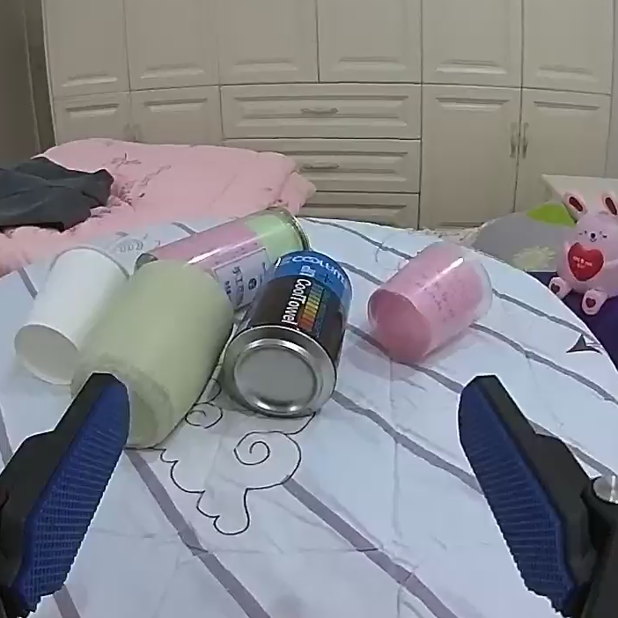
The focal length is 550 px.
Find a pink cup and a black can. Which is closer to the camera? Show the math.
Pink cup: pixel (440, 293), depth ≈ 34.6 cm
Black can: pixel (283, 356), depth ≈ 28.9 cm
Compare the depths: 28.9 < 34.6
Answer: black can
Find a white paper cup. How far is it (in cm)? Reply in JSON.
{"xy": [83, 281], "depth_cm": 35.9}
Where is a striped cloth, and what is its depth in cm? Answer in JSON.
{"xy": [293, 599], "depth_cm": 18.8}
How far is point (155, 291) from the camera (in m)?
0.314
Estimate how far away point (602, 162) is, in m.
1.950
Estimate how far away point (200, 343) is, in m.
0.304
